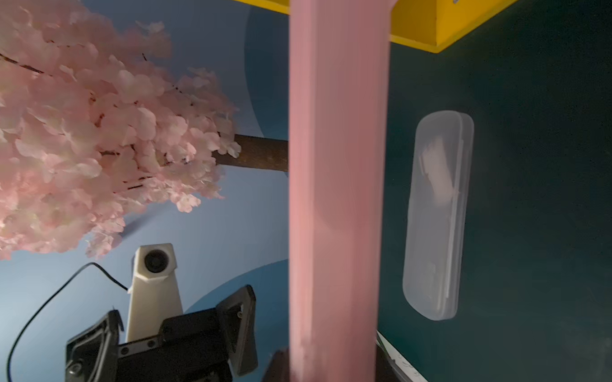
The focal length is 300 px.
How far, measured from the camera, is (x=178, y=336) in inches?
10.28

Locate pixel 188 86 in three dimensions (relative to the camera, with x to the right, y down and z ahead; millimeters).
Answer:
(-171, -143, 454)

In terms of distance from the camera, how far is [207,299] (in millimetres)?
708

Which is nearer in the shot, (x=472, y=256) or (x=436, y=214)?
(x=472, y=256)

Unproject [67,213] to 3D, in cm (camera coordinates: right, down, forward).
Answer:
(-25.8, 2.3, 33.7)

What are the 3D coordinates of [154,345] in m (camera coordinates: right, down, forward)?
(-0.123, 0.117, 0.250)

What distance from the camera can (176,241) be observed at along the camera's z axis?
2.206 ft

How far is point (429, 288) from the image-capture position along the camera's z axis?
1.089ft

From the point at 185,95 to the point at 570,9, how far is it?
1.409ft

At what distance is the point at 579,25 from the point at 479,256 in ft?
0.64

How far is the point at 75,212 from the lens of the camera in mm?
343

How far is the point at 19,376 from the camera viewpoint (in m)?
0.60

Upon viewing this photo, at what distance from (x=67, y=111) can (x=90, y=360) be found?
24.1 centimetres

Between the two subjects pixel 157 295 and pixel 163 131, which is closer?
pixel 157 295

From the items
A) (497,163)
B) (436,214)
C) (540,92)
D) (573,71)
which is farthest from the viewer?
(436,214)

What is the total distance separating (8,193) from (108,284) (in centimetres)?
37.0

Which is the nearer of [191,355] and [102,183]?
[191,355]

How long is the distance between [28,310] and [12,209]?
39.0cm

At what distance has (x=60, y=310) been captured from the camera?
2.001 ft

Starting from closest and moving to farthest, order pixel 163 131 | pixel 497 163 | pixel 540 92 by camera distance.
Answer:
pixel 540 92
pixel 497 163
pixel 163 131

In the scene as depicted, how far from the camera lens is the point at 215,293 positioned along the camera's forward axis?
2.337 ft

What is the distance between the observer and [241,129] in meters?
0.69

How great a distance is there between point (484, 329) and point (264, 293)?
55.0 cm
